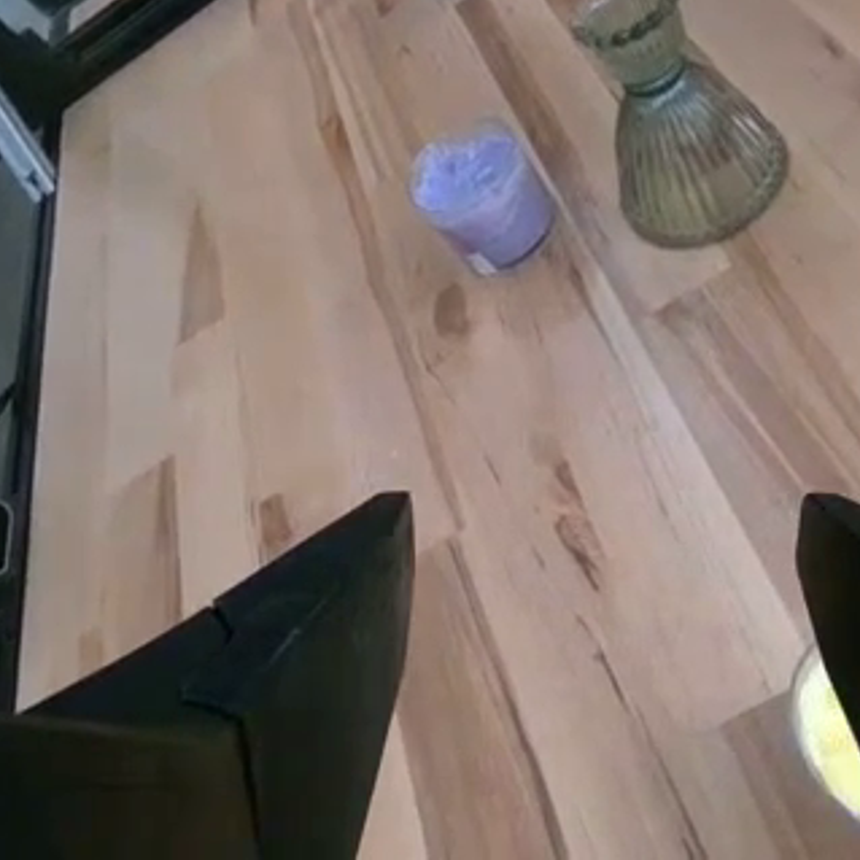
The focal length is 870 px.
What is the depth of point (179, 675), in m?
0.062
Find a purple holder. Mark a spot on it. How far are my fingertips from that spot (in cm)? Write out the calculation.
Where the fingertips would meet: pixel (626, 526), depth ≈ 10.9 cm
Purple holder: pixel (483, 203), depth ≈ 35.1 cm
Ahead = object depth - fingertip depth = 35.1 - 10.9 = 24.2 cm
Right of the fingertips ≈ -3.4 cm
Down from the fingertips ≈ -8.9 cm
Straight-line distance = √(ahead² + right² + down²) = √(24.2² + (-3.4)² + (-8.9)²) = 26.0 cm
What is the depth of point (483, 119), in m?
0.443
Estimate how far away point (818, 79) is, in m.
0.356
